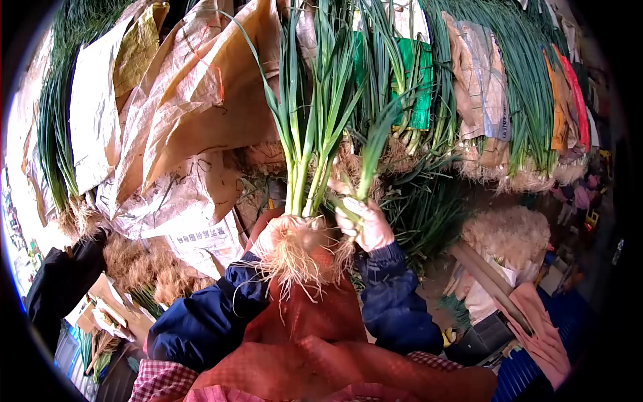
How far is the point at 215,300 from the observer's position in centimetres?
24.3

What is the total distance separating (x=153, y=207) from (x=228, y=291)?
0.353 metres

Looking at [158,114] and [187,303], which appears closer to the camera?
[187,303]

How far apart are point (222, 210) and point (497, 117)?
0.901m

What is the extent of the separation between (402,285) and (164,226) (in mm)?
1309

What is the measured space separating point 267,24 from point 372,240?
1.860 ft

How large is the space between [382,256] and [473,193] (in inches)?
52.64

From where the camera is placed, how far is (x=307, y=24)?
0.407 metres

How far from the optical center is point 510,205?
4.222 ft

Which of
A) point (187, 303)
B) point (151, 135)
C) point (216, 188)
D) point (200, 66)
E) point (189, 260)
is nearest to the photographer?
point (187, 303)

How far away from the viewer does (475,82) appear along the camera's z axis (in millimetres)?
494

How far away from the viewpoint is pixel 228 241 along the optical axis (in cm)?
109.1

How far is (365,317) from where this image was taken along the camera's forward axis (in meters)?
0.294

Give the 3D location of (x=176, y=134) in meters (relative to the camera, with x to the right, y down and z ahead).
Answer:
(-0.270, -0.106, 0.320)

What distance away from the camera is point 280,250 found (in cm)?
29.4

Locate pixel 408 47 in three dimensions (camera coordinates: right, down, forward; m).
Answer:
(0.238, -0.368, 0.399)

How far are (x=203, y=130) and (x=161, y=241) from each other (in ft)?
3.774

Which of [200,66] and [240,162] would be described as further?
[240,162]

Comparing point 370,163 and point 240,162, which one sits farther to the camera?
point 240,162

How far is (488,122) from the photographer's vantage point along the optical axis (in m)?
0.479

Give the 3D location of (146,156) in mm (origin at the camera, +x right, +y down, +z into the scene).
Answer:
(-282, -54, 252)

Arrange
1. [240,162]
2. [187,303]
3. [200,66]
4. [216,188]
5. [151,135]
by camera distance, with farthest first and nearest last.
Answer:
1. [240,162]
2. [216,188]
3. [200,66]
4. [151,135]
5. [187,303]

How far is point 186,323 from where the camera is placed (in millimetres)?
195
